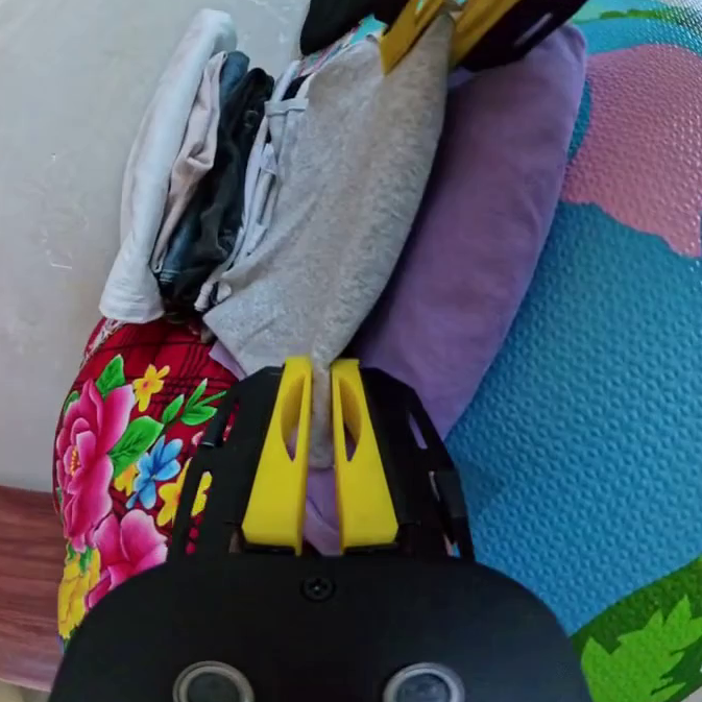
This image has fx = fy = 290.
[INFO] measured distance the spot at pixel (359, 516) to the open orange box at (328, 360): not visible
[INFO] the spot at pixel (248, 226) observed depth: 297 mm
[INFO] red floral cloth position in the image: (123, 458)
